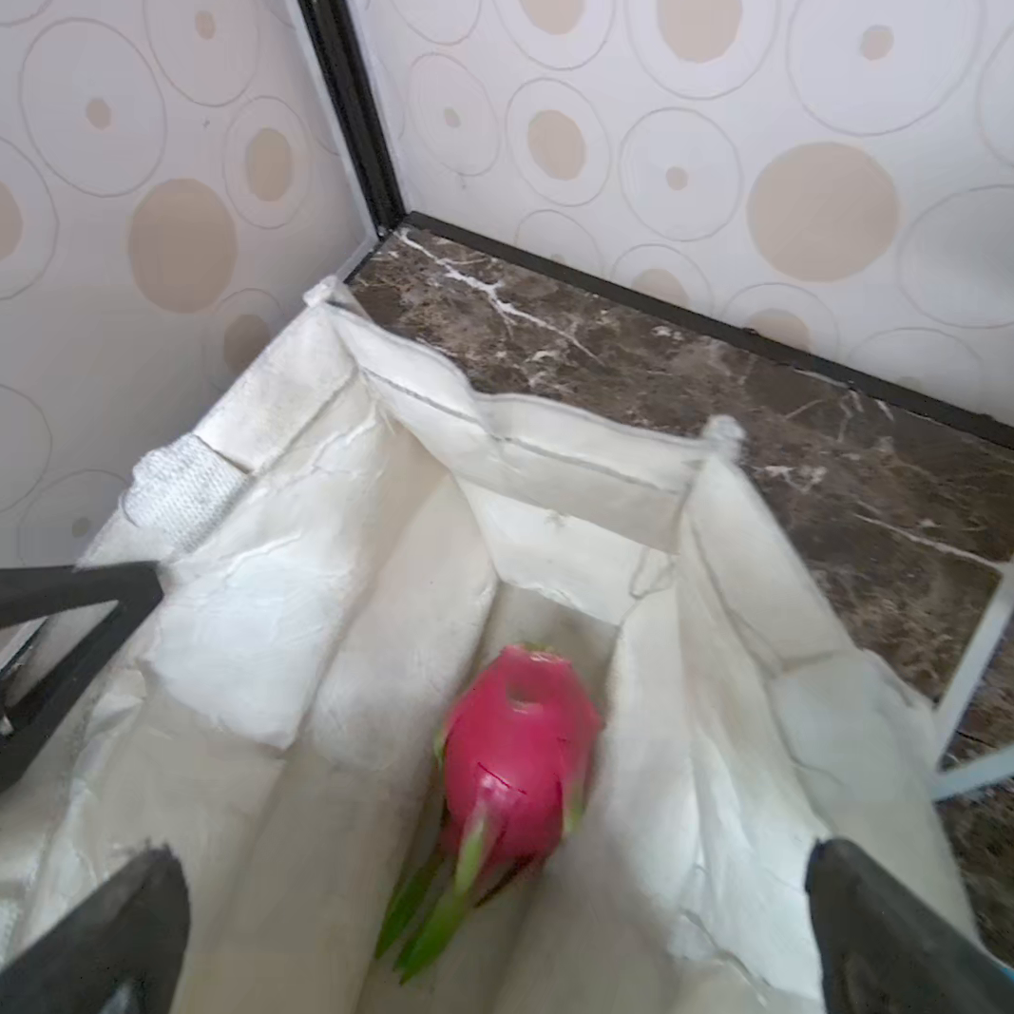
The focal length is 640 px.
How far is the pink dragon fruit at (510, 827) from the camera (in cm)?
35.0
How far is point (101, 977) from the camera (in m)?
0.07
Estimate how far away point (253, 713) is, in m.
0.30
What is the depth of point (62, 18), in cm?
41.9
